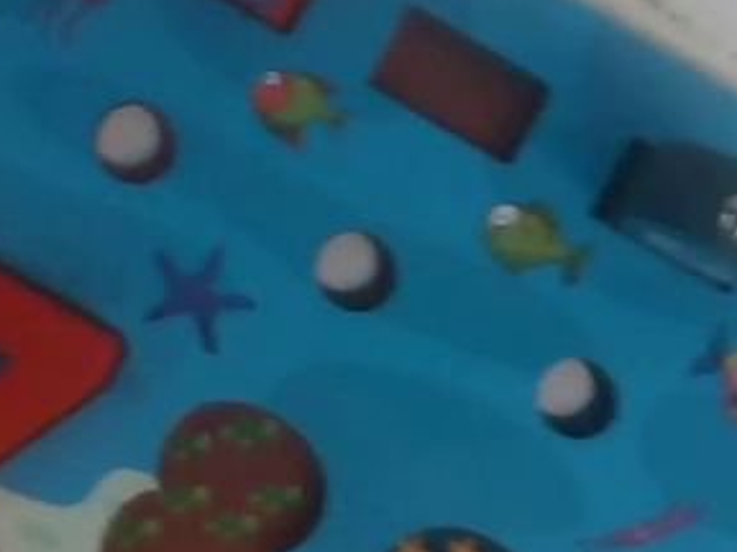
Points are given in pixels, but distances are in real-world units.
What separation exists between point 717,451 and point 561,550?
0.029 meters

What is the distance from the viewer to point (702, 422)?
245mm

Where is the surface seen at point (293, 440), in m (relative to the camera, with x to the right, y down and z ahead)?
(-0.012, 0.026, 0.242)

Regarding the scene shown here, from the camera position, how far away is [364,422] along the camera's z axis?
0.242m

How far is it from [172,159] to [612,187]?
69 mm

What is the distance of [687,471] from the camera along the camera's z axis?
245mm

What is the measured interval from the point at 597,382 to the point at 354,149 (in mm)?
53

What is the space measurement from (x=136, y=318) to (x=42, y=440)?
2.4cm

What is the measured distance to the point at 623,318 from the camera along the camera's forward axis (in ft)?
0.801

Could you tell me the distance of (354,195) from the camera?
24.2 centimetres

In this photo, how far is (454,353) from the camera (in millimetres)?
243

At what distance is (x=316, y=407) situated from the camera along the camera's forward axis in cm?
24.2

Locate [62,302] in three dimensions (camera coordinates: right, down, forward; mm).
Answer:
(-47, 4, 238)

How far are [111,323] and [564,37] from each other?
3.29 inches

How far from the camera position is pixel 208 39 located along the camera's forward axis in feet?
0.791

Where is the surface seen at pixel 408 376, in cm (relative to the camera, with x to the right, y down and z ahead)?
(0.6, 1.6, 24.2)

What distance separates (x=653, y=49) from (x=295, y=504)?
0.298 feet

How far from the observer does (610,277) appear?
244 mm
